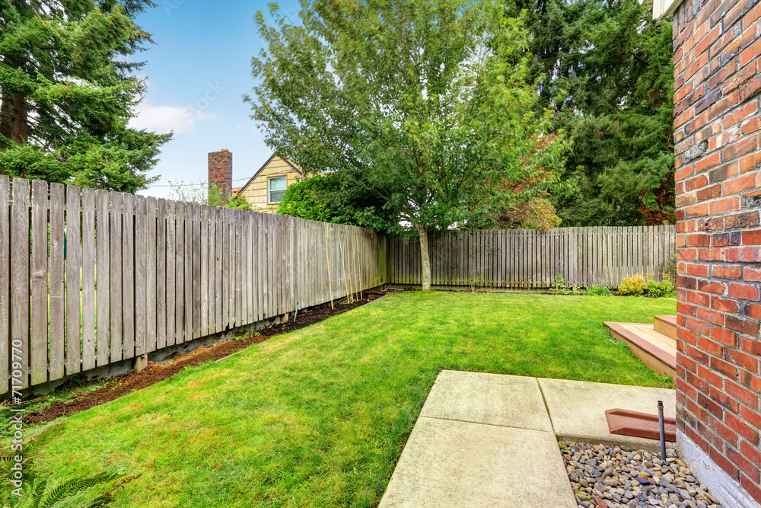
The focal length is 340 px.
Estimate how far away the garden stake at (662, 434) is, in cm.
178.6
